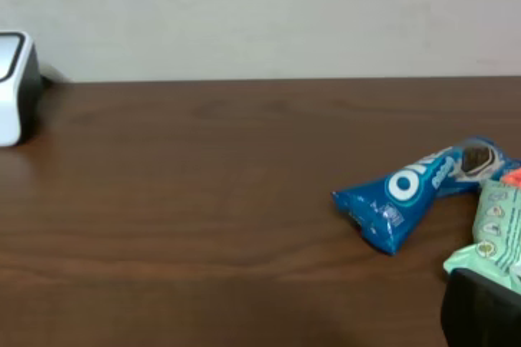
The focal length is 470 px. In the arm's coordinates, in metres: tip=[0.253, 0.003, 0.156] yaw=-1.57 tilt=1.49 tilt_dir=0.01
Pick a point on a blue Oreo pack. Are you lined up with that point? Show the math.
Blue Oreo pack: pixel (388, 204)
Spot straight below the gripper: below the image
Offset right in the image ≈ 0.136 m
Offset up in the image ≈ 0.214 m
Image right, in the arm's axes = (cos(yaw), sin(yaw)) = (cos(-1.57), sin(-1.57)) = (0.001, -1.000)
Image up, in the arm's axes = (-sin(yaw), cos(yaw)) = (1.000, 0.001)
Move = offset right * image right + offset up * image up = 0.136 * (0.001, -1.000) + 0.214 * (1.000, 0.001) = (0.214, -0.136) m
New position = tip + move = (0.253, 0.003) + (0.214, -0.136) = (0.467, -0.133) m
Distance to move = sqrt(0.214^2 + (-0.136)^2) = 0.254 m
Lined up (within 0.02 m)? 0.254 >= 0.02, so no
